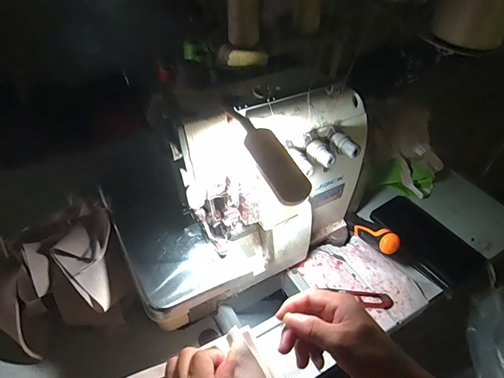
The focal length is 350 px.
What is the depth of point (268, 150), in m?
0.30
